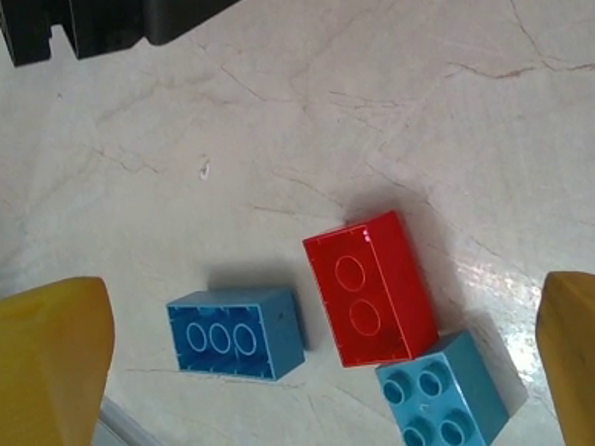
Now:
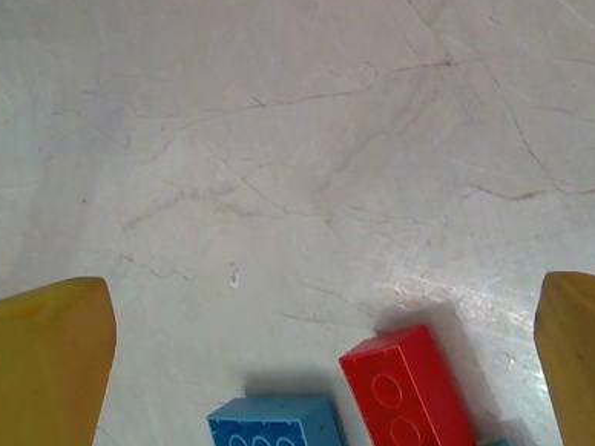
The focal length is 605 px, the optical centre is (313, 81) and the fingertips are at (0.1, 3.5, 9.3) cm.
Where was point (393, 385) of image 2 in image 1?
[356, 267]
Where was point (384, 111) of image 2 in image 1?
out of view
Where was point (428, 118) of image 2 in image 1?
out of view
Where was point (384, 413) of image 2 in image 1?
[344, 294]
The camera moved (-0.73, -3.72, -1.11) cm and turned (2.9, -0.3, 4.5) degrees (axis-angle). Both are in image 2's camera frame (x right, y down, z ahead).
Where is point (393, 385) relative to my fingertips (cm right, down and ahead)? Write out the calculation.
Match in image 1: (356, 267)
Lens distortion: small
Corrected for the turn = (356, 267) rotated by (-2.9, 0.3, -4.5) degrees = (376, 297)
Shift in y = 297 - 385 = -88 px
Pixels from centre = 297 - 81 = 216 px
Depth = (focal length * move down - pixels from centre * move ahead) / shift = (605 * (-3.72) - 216 * (-1.11)) / (-88) = (-2250.6 - (-239.76)) / (-88) = -2010.84 / (-88) = 22.9 cm
Right of the camera = (x - centre x) * depth / focal length = (393 - 313) * 22.9 / 605 = 3.0 cm
Down from the camera = (y - centre y) * depth / focal length = (385 - 81) * 22.9 / 605 = 11.5 cm
Offset = (right, down, depth) - fingertips = (3.0, 11.5, 22.9) - (0.1, 3.5, 9.3) = (2.9, 8.0, 13.6) cm
Would the fingertips close on that exact spot? no
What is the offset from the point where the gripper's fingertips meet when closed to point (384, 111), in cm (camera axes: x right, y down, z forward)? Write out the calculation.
Match in image 1: out of view, so can't triangulate
Depth by eye: about 24.0 cm
Right of the camera = (x - centre x) * depth / focal length = (384 - 313) * 24.0 / 605 = 2.8 cm
Down from the camera = (y - centre y) * depth / focal length = (111 - 81) * 24.0 / 605 = 1.2 cm
Offset = (right, down, depth) - fingertips = (2.8, 1.2, 24.0) - (0.1, 3.5, 9.3) = (2.7, -2.3, 14.7) cm
Would the fingertips close on that exact spot? no
